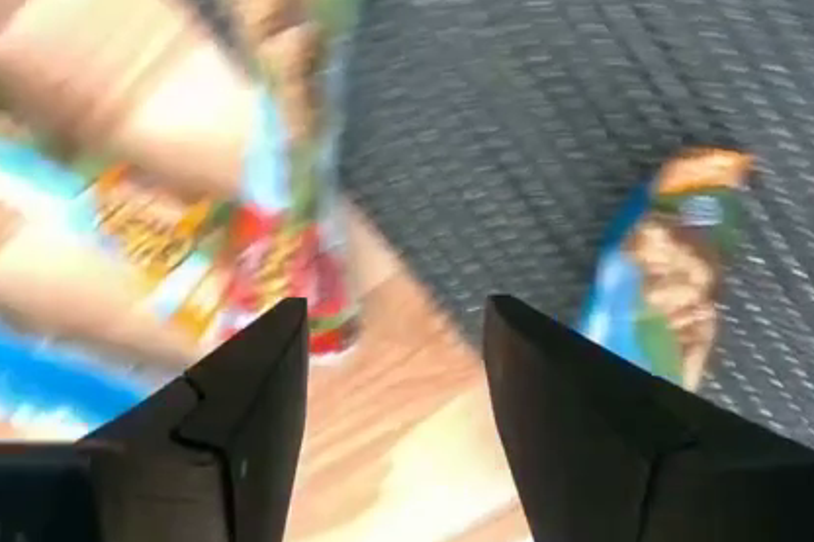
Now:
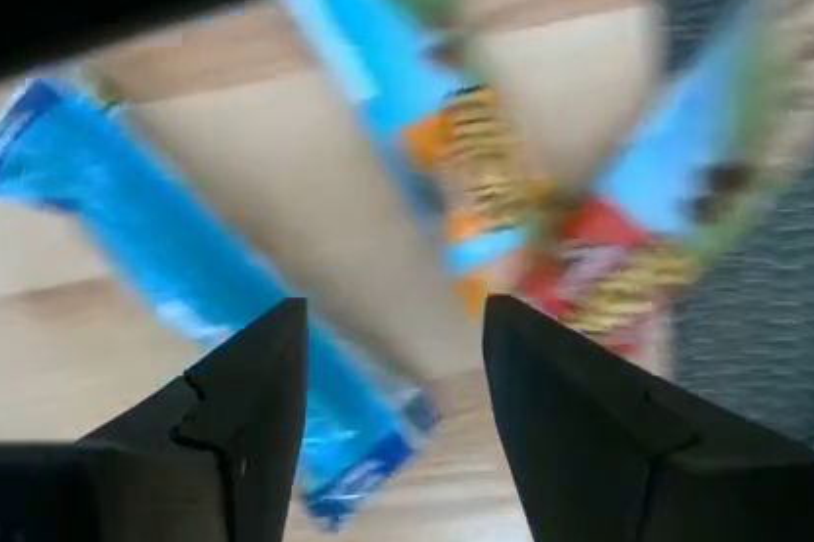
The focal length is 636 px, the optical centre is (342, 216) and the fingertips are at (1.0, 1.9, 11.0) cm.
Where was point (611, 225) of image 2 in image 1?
[253, 222]
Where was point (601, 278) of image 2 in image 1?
[260, 267]
